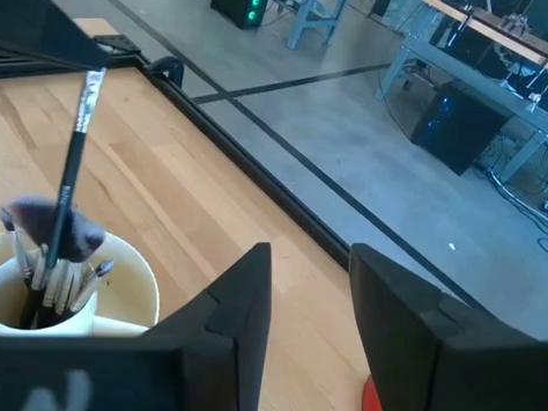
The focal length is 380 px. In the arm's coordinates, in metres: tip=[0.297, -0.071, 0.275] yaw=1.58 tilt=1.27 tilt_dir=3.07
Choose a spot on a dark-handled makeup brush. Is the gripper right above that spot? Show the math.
Dark-handled makeup brush: pixel (65, 208)
Going straight down, the gripper lands: below the image
Offset right in the image: about -0.121 m
Offset up in the image: about 0.106 m
Image right, in the arm's axes = (cos(yaw), sin(yaw)) = (cos(1.58), sin(1.58)) = (-0.009, 1.000)
Image up, in the arm's axes = (-sin(yaw), cos(yaw)) = (-1.000, -0.009)
Move = offset right * image right + offset up * image up = -0.121 * (-0.009, 1.000) + 0.106 * (-1.000, -0.009) = (-0.105, -0.122) m
Goal = tip + move = (0.297, -0.071) + (-0.105, -0.122) = (0.192, -0.193) m
Length of the move = sqrt((-0.105)^2 + (-0.122)^2) = 0.161 m
Lined up (within 0.02 m)? 0.161 >= 0.02, so no
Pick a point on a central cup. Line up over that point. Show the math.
Central cup: pixel (46, 298)
Going straight down, the gripper lands: below the image
Offset right in the image: about -0.129 m
Offset up in the image: about 0.083 m
Image right, in the arm's axes = (cos(yaw), sin(yaw)) = (cos(1.58), sin(1.58)) = (-0.009, 1.000)
Image up, in the arm's axes = (-sin(yaw), cos(yaw)) = (-1.000, -0.009)
Move = offset right * image right + offset up * image up = -0.129 * (-0.009, 1.000) + 0.083 * (-1.000, -0.009) = (-0.082, -0.130) m
Goal = tip + move = (0.297, -0.071) + (-0.082, -0.130) = (0.215, -0.201) m
Length of the move = sqrt((-0.082)^2 + (-0.130)^2) = 0.154 m
Lined up before the move (within 0.02 m)? 0.154 >= 0.02, so no
